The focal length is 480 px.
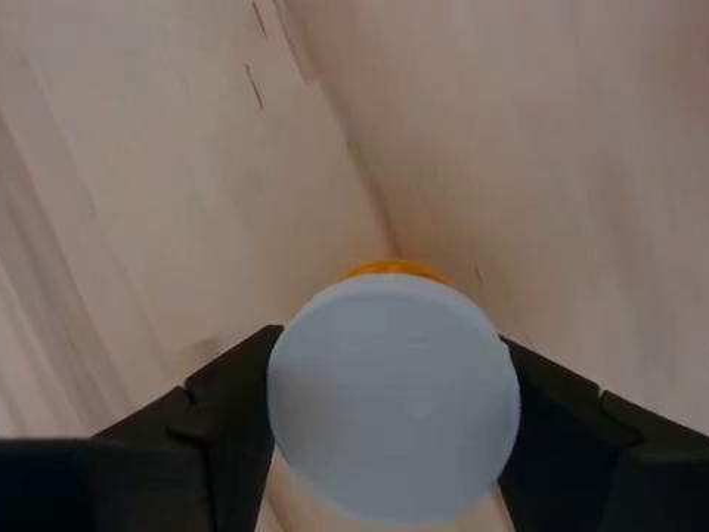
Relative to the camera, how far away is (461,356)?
8.0 centimetres

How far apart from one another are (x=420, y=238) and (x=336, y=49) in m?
0.070

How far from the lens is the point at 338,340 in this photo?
8.2 cm

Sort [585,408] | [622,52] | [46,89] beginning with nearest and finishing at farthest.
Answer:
1. [585,408]
2. [622,52]
3. [46,89]

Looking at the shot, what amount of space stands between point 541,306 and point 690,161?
0.212ft

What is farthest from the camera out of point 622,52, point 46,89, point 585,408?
point 46,89

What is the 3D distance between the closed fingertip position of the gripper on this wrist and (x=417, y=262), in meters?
0.062

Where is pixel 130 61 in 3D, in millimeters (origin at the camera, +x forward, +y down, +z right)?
(169, -73, -80)

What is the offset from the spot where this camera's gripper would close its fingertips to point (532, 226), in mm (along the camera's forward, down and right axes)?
(51, -33, 52)

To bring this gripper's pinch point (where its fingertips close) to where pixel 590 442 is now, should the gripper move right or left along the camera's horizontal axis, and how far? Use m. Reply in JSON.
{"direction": "right", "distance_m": 0.025}

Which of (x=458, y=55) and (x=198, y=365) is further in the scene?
(x=198, y=365)

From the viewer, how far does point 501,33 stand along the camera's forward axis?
0.509 ft

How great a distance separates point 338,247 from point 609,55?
106 mm

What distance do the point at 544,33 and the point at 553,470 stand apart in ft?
0.447

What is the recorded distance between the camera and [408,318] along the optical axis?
80 mm

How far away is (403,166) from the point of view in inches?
6.41

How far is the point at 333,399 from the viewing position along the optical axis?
0.084 metres

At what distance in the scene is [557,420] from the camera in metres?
0.071

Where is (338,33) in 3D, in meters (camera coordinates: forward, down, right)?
(0.160, -0.078, -0.005)

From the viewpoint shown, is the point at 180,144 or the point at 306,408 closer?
the point at 306,408

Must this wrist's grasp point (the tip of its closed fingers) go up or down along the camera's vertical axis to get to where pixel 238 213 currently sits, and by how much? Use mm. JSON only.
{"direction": "up", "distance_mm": 39}

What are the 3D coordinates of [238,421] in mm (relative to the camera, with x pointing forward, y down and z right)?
(71, 23, -17)

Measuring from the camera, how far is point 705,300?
15.8 cm

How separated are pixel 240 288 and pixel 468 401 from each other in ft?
0.365

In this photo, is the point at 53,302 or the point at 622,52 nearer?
the point at 622,52

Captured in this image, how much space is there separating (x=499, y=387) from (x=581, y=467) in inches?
0.72

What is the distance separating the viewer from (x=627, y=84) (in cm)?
15.3
